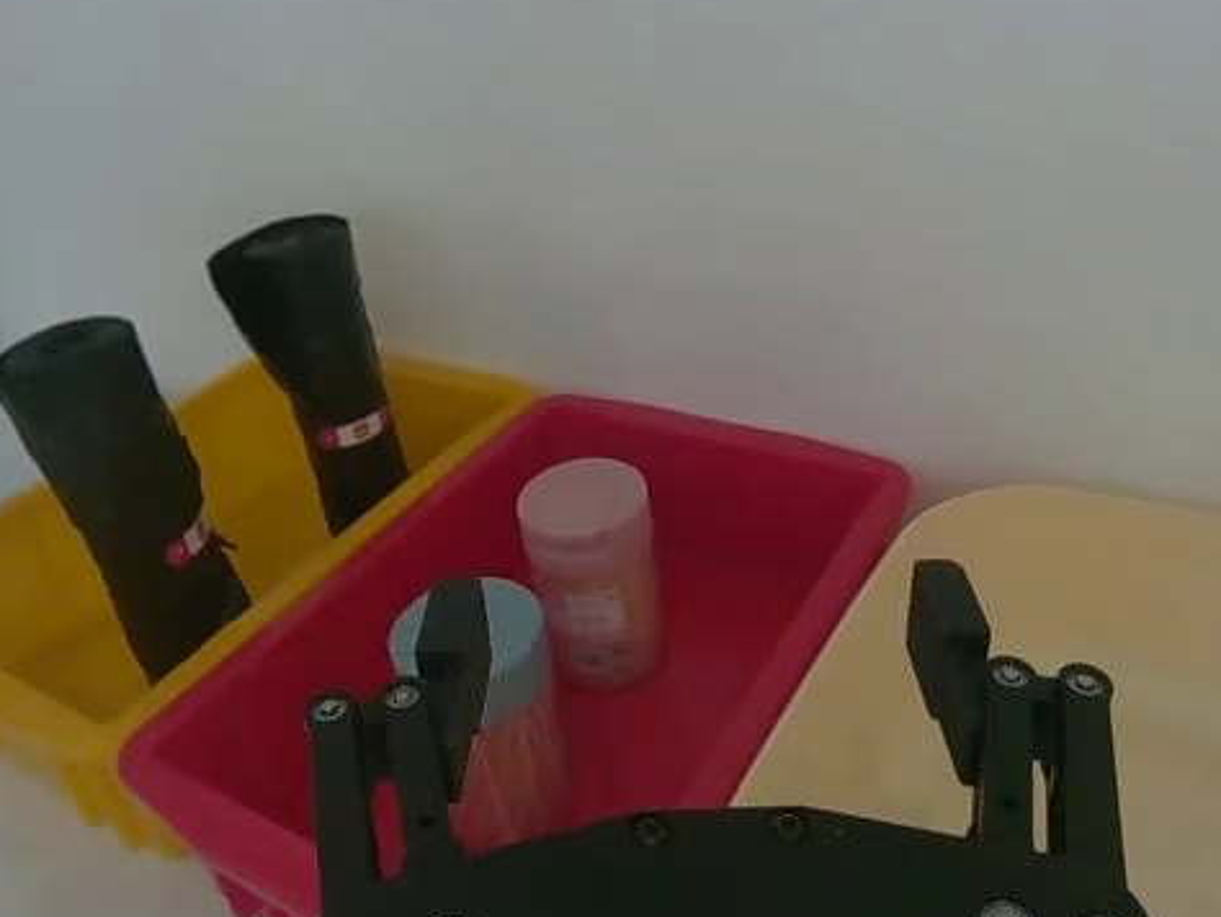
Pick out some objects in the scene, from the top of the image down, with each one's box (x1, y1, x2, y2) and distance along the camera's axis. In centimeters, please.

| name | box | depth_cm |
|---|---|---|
| black cylindrical object | [209, 216, 407, 533] | 41.5 |
| jar with pink lid | [518, 458, 662, 688] | 36.6 |
| jar with pink lid | [389, 577, 569, 853] | 32.9 |

